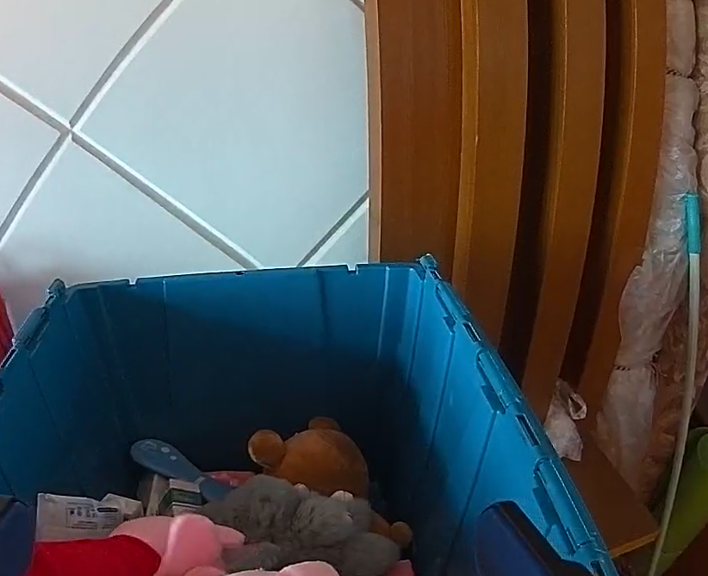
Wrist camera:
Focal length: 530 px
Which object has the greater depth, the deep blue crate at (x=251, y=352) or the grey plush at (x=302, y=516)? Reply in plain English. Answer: As for the deep blue crate at (x=251, y=352) and the grey plush at (x=302, y=516), the farther away is the deep blue crate.
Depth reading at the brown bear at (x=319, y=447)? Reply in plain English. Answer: The depth of the brown bear at (x=319, y=447) is 0.520 metres.
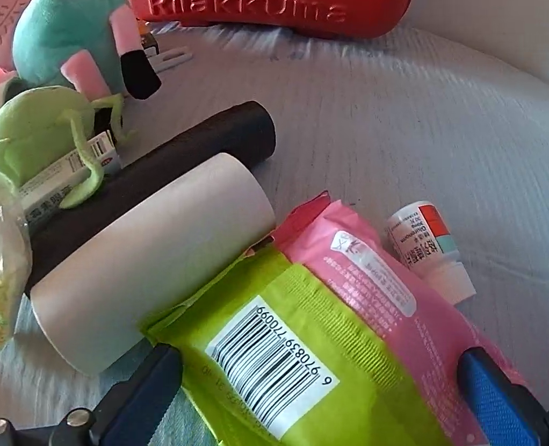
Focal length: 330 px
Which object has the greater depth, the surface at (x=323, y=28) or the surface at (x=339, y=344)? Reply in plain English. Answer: As for the surface at (x=323, y=28) and the surface at (x=339, y=344), the farther away is the surface at (x=323, y=28).
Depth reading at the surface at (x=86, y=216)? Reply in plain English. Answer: The depth of the surface at (x=86, y=216) is 0.125 metres.
